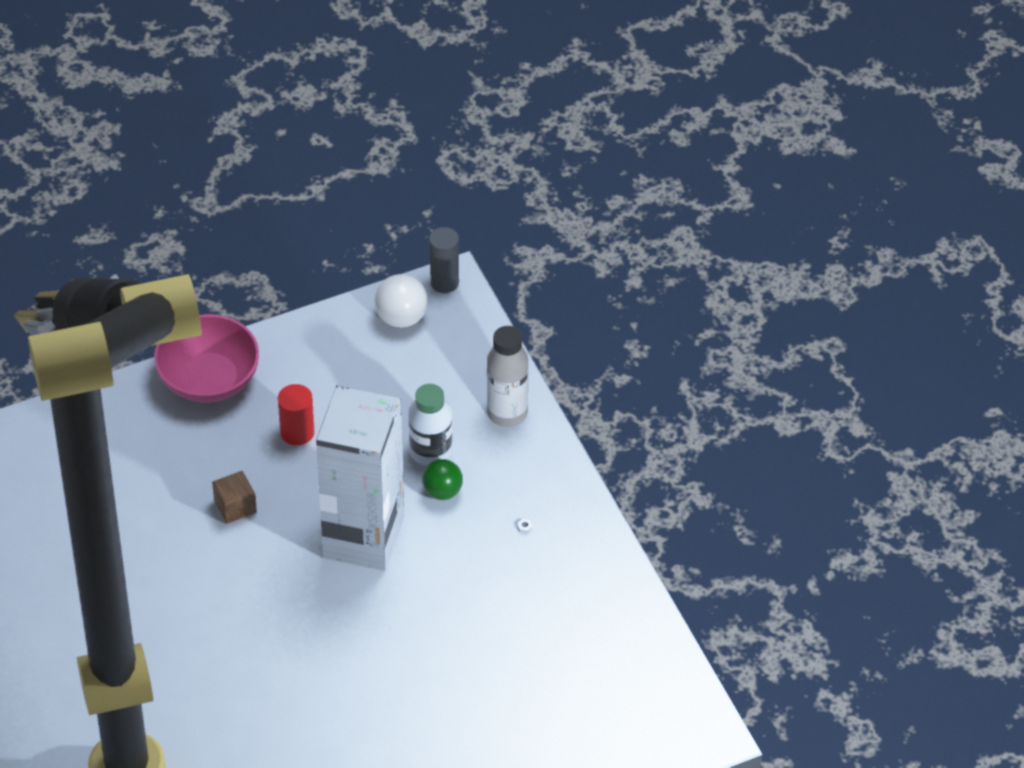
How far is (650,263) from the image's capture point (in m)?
5.258

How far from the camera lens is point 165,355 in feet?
13.269

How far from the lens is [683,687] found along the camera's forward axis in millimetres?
3805

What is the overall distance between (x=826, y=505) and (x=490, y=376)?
1137 millimetres

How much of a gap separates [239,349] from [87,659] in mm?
571

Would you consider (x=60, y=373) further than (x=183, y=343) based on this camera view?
No

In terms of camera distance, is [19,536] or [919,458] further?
[919,458]

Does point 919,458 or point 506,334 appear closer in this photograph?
point 506,334

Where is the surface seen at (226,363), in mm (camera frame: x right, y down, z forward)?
(-304, -22, 4059)

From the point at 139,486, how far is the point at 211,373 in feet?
0.534

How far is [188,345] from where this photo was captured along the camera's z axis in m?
4.064

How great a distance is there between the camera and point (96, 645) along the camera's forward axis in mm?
3523

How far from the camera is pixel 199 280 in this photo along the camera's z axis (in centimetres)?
523.7

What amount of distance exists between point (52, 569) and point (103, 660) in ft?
1.221

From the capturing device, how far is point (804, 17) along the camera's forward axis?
5.555 metres

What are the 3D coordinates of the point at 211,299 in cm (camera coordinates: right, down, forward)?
(-41.1, -11.6, 521.6)

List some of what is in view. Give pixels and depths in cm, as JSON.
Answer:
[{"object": "cube", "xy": [234, 497], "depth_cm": 391.0}, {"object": "ball", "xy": [442, 479], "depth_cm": 391.9}]

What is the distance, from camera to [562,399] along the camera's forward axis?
5108 millimetres
